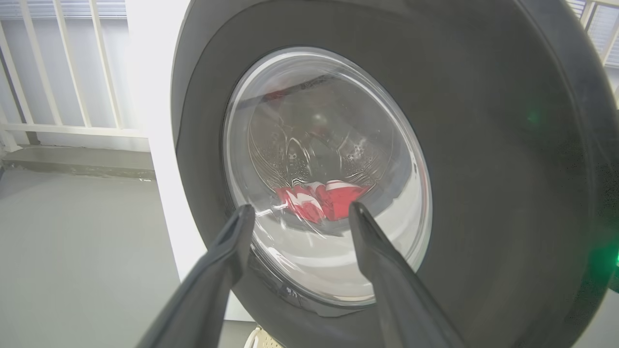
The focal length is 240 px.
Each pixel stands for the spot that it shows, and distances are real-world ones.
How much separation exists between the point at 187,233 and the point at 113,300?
1.313ft

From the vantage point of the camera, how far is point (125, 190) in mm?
1131

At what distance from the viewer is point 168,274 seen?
0.69 meters

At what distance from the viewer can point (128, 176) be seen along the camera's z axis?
1217 mm

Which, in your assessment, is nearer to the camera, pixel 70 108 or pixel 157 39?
pixel 157 39

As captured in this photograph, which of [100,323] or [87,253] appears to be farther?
[87,253]

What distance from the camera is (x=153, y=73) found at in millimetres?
334

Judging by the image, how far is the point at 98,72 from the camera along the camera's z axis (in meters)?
1.01

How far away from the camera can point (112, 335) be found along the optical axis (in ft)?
1.71

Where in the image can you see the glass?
(322, 198)

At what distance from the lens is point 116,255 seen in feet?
2.46

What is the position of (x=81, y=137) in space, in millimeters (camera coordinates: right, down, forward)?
(-1241, -172, 1228)

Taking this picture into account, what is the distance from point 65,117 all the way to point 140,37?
1269mm

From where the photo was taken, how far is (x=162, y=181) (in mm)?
406

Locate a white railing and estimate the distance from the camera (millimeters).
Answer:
(72,75), 998 millimeters

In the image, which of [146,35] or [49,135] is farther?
[49,135]

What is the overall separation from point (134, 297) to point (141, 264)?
13.0 centimetres

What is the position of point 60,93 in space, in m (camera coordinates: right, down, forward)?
(-1.193, -0.362, 1.056)

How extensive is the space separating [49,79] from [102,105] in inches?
10.23
